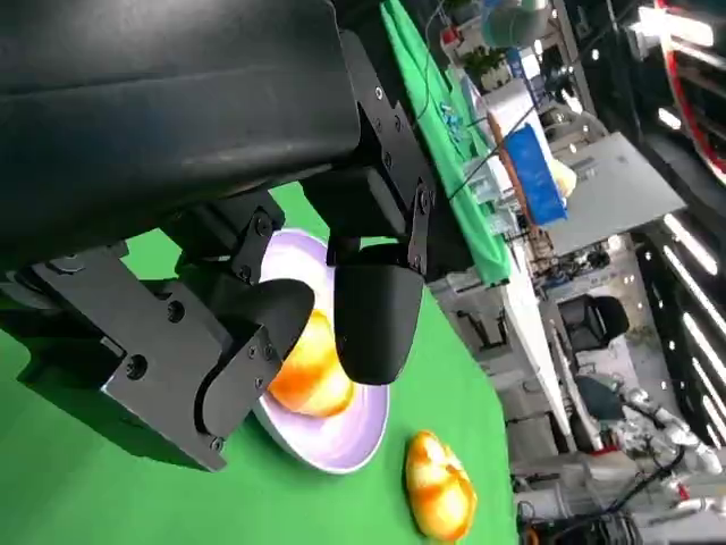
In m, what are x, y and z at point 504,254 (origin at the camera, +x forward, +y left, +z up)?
(1.056, -0.318, 0.046)

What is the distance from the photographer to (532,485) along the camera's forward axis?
2.560m

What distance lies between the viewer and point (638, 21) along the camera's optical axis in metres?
5.239

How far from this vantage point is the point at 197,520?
0.229 meters

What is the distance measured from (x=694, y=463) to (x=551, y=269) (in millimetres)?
2608

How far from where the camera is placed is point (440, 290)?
112.6 centimetres

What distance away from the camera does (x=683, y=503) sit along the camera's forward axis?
83.34 inches

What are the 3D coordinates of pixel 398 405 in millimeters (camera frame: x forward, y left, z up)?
(489, -32, -144)

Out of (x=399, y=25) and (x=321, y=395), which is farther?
(x=399, y=25)

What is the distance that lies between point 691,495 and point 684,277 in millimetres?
3007

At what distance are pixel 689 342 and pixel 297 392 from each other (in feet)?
17.197

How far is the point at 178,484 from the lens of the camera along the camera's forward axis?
0.745 ft

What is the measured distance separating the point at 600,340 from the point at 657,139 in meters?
3.731

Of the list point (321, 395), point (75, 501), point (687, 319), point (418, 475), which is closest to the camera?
point (75, 501)

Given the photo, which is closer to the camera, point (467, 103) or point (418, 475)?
point (418, 475)

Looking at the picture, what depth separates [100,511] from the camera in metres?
0.190

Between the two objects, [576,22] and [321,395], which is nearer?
[321,395]

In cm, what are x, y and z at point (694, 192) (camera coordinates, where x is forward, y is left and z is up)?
(478.2, -352.4, 88.9)

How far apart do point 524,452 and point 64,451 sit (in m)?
3.209

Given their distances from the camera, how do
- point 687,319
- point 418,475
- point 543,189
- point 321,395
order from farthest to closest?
point 687,319
point 543,189
point 418,475
point 321,395

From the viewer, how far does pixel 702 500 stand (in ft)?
6.825

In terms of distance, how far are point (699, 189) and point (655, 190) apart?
176.58 inches

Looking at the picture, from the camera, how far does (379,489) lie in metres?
0.390
